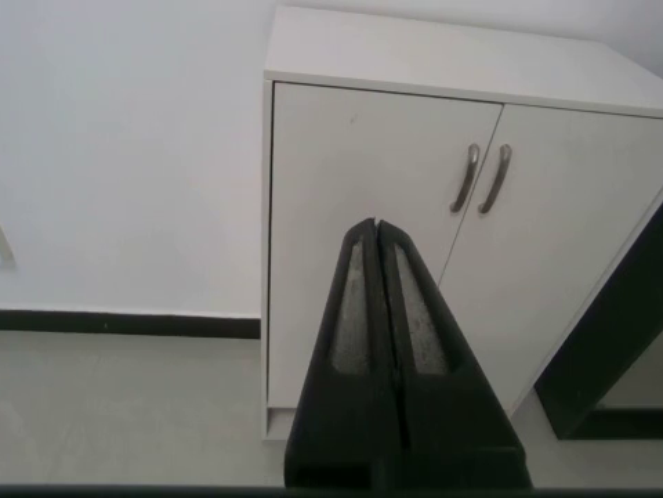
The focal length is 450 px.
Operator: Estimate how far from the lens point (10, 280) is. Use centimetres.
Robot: About 111 centimetres
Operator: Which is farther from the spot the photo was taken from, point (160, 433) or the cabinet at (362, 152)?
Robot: Point (160, 433)
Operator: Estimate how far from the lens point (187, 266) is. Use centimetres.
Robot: About 111 centimetres
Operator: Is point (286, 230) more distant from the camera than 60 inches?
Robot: No
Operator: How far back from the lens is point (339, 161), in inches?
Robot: About 23 inches
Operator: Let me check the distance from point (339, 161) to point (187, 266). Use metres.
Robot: About 0.66 metres
